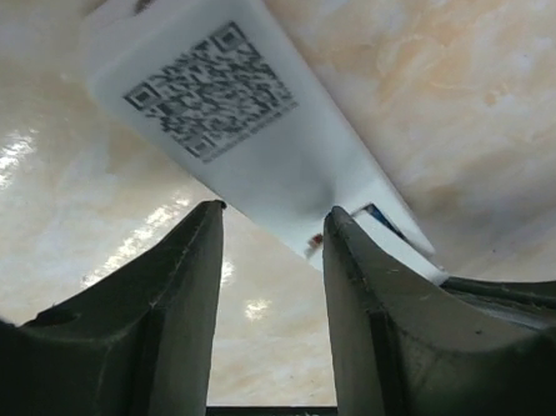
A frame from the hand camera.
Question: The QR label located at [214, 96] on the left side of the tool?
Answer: yes

